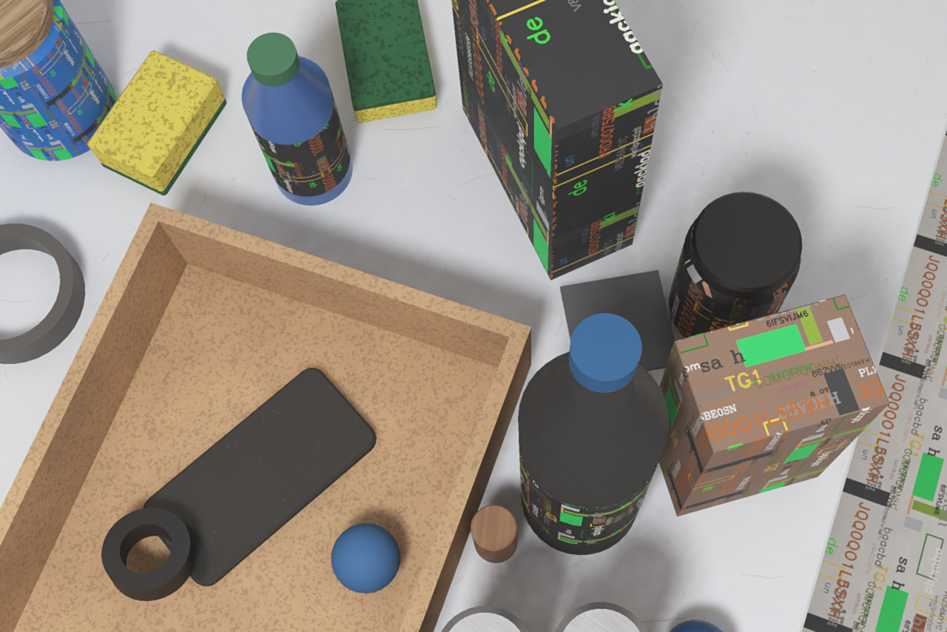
Seen from the camera, which is farther off, the sponge located at (157, 122) or the jar located at (735, 263)? Use a full sentence.
Answer:
When the sponge located at (157, 122) and the jar located at (735, 263) are compared by camera distance, the farther is the sponge.
Seen from the camera, which is farther off, the spot at pixel (556, 295) or the box located at (765, 403)? Use a full sentence.
Answer:
When the spot at pixel (556, 295) and the box located at (765, 403) are compared by camera distance, the farther is the spot at pixel (556, 295).
Seen from the camera, which is farther off, the spot at pixel (615, 508) or the spot at pixel (285, 555)? Use a full sentence.
Answer:
When the spot at pixel (615, 508) and the spot at pixel (285, 555) are compared by camera distance, the farther is the spot at pixel (285, 555).
Seen from the camera, which is farther off, the spot at pixel (854, 71) or the spot at pixel (32, 532)? Use a full sentence.
Answer:
When the spot at pixel (854, 71) and the spot at pixel (32, 532) are compared by camera distance, the farther is the spot at pixel (854, 71).
From where this photo was taken, how far away is the spot at pixel (203, 145)? Use a full sentence.
Answer:
Along the camera's viewing axis, the spot at pixel (203, 145) is 904 mm out.
